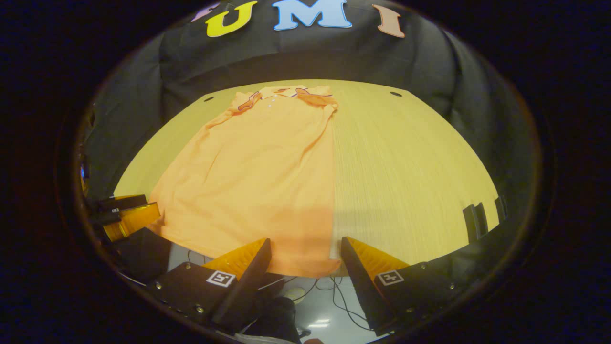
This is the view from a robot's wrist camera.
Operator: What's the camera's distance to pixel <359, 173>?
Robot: 20.6 centimetres.
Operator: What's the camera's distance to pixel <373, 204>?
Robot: 17.4 centimetres.
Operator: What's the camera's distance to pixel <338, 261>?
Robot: 13.2 centimetres.
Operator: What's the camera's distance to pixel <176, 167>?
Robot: 22.1 centimetres.
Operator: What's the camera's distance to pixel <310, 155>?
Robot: 23.3 centimetres.
